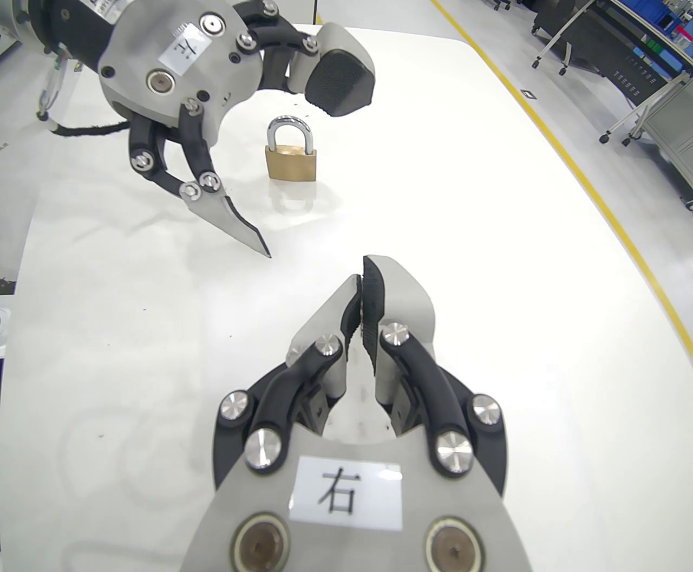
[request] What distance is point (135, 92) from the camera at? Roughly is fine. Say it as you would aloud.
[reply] Eleven centimetres.
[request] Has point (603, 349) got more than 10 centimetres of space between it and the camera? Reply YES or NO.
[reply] YES.
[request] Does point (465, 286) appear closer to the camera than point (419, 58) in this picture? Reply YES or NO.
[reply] YES.
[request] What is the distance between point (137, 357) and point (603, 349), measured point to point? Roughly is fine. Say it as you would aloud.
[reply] Thirty-eight centimetres.
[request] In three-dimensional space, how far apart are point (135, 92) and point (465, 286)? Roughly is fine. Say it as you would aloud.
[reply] Twenty-five centimetres.
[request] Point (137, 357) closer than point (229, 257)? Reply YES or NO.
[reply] YES.
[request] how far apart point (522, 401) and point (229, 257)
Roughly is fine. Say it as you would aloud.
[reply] Twenty-six centimetres.
